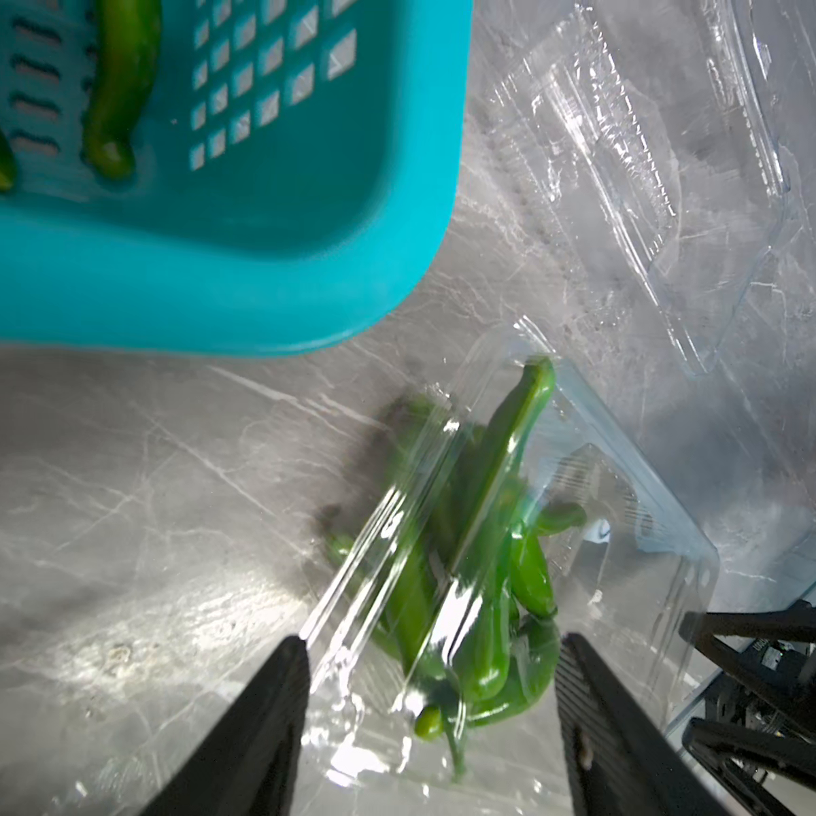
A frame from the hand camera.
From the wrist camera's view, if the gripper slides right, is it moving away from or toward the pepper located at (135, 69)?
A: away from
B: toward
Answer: A: away from
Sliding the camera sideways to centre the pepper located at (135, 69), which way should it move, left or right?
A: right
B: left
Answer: B: left
